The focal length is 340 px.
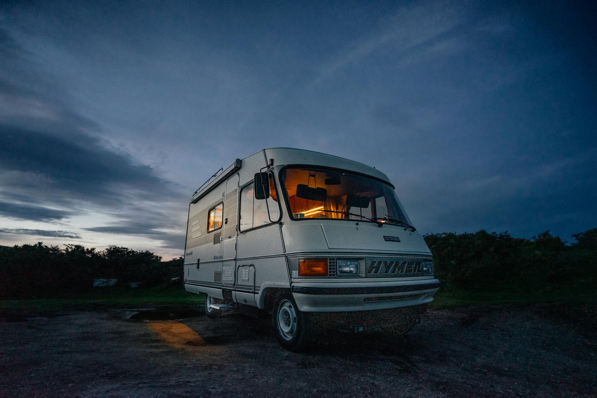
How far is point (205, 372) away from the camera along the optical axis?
12.7ft

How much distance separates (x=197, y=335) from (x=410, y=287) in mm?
4052

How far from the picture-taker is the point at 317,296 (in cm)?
427

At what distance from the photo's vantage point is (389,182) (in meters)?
6.51

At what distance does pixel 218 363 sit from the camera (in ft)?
14.0

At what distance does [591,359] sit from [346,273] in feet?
11.6

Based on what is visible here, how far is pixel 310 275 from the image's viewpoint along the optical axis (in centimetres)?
438

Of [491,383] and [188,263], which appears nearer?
[491,383]

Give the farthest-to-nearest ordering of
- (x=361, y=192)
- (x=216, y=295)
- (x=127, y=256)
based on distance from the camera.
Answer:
1. (x=127, y=256)
2. (x=216, y=295)
3. (x=361, y=192)

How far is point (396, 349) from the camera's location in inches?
198

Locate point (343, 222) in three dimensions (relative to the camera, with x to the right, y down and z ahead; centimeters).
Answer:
(64, 34, 485)

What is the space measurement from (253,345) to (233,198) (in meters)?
2.79

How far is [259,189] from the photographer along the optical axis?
5.22m

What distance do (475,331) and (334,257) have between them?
370 centimetres

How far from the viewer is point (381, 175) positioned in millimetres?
6480

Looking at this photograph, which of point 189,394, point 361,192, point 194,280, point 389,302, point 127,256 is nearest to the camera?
point 189,394

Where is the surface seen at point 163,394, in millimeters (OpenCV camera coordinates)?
(-1252, 1811, 3146)

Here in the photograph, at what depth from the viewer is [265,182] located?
5211 millimetres

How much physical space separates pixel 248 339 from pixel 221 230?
2.35m

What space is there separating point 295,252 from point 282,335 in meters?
1.31

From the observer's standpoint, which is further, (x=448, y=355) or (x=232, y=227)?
(x=232, y=227)

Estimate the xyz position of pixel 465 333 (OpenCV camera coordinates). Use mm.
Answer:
(3003, 2422, 6102)

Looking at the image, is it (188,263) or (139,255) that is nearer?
(188,263)
